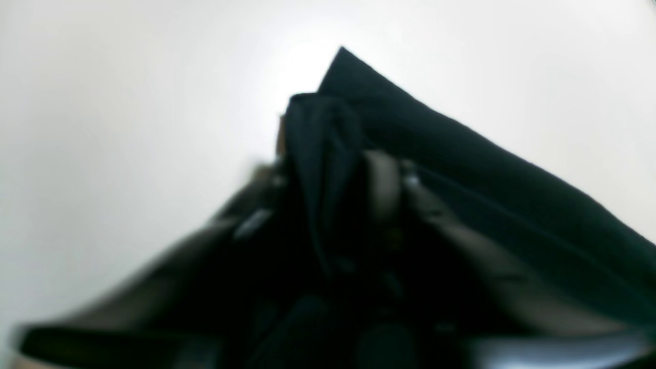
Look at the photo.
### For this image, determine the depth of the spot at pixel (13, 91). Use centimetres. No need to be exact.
Approx. 11 centimetres.

